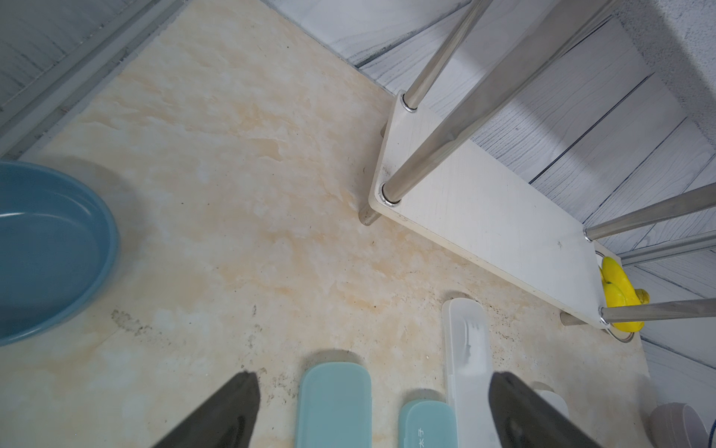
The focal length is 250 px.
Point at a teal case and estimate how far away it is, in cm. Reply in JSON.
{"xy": [334, 417], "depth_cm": 24.4}
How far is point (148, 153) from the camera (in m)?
0.248
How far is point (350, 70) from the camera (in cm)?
42.2
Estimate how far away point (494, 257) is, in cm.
34.9
